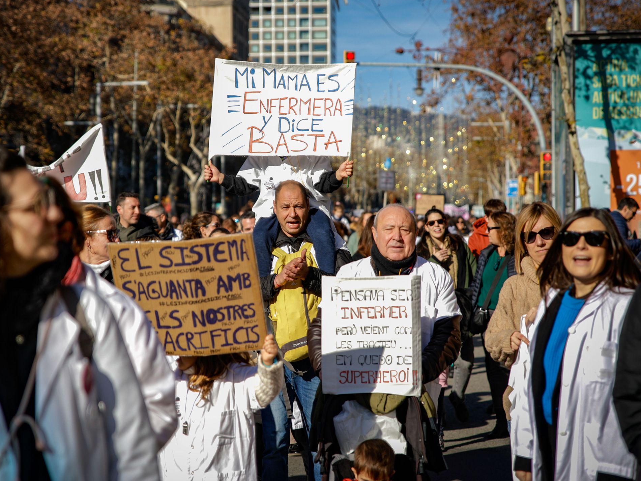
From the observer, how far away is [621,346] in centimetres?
294

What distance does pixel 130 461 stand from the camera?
7.47 ft

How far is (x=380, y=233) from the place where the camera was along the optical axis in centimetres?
451

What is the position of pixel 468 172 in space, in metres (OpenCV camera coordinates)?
(14.06, -6.43, 77.69)

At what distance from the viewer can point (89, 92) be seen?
34.9 metres

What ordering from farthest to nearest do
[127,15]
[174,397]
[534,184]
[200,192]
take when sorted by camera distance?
[200,192]
[127,15]
[534,184]
[174,397]

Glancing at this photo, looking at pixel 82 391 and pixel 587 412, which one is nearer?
pixel 82 391

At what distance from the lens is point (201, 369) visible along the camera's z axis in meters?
3.99

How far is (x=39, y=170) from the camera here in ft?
22.9

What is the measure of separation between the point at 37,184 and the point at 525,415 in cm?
242

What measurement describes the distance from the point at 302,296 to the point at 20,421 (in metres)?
3.06

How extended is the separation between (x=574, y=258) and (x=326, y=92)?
3770 millimetres

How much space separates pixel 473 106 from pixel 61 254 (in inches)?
1571

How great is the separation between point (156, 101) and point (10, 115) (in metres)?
8.98

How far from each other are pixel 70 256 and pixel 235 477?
6.32 ft

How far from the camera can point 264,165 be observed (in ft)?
22.7

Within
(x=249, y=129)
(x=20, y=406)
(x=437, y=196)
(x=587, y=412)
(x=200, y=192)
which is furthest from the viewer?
(x=200, y=192)

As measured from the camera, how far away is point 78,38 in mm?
34062

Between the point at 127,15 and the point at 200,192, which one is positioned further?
the point at 200,192

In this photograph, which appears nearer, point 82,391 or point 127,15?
point 82,391

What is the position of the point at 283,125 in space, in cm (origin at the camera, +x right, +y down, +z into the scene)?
(-31, -96, 676)

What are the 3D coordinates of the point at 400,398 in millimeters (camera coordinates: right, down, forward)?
(401, 791, 4102)

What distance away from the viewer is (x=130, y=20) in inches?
1415
